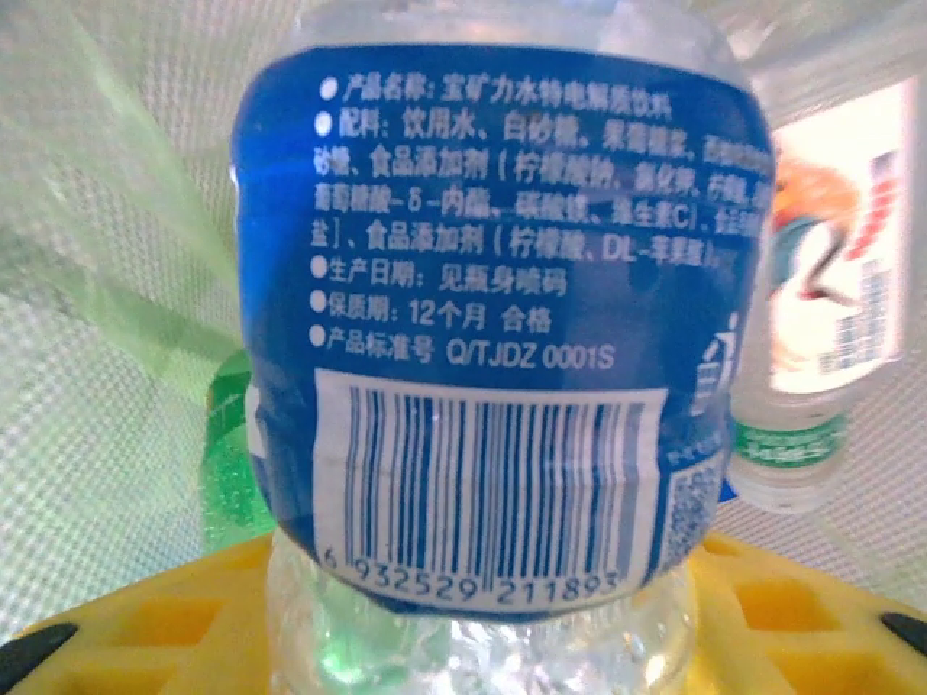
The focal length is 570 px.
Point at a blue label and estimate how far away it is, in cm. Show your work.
Position in the image: (497, 242)
Edges: (467, 614), (511, 48)
Size in the image = √((511 − 467)² + (614 − 48)²) = 568 px
Actual size ≈ 5.3 cm
Distance = focal length × actual size / size in the image = 570 × 5.3 / 568 = 5.3 cm
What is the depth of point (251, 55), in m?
0.116
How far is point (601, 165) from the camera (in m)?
0.053
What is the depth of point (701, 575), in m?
0.070
